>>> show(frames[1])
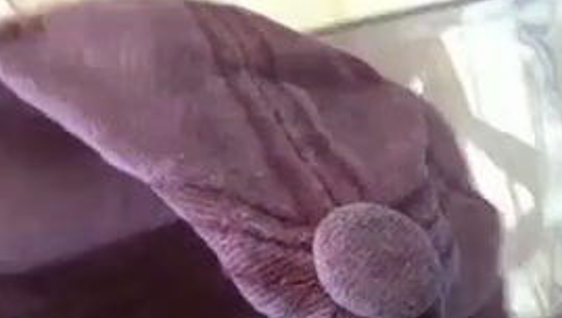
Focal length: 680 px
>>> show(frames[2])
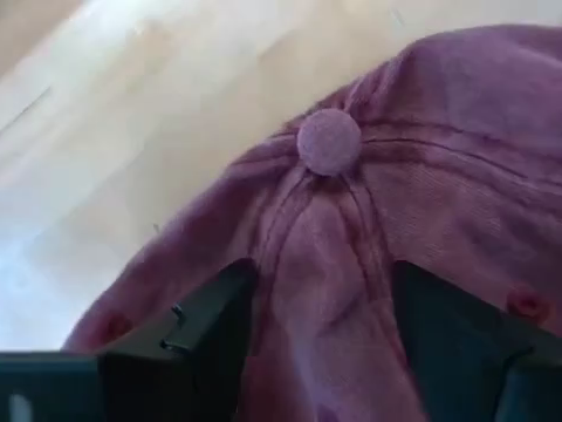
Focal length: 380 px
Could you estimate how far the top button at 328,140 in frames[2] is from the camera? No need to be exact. About 103mm
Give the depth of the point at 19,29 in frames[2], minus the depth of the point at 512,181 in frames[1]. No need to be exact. -195mm
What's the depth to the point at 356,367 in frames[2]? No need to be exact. About 102mm
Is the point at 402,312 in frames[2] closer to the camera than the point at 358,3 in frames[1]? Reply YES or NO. YES
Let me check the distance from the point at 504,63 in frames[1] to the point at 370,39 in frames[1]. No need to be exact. About 64mm
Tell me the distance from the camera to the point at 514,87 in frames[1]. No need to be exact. About 319mm
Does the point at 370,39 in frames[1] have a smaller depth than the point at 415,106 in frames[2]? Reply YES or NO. NO
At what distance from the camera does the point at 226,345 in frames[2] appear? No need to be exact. About 75mm
